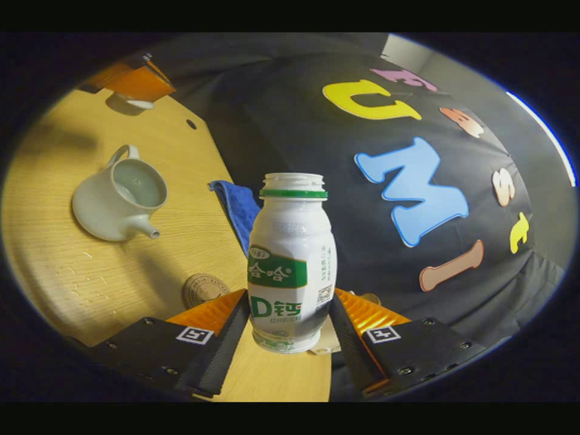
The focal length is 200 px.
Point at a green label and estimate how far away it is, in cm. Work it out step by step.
Pixel: (277, 270)
Edge pixels: (247, 264), (306, 272)
Size in the image = √((306 - 247)² + (272 - 264)²) = 60 px
Physical size ≈ 3.4 cm
Distance = focal length × physical size / size in the image = 200 × 3.4 / 60 = 11.3 cm
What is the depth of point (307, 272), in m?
0.105
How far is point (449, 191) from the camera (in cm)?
41.3
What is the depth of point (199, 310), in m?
0.106
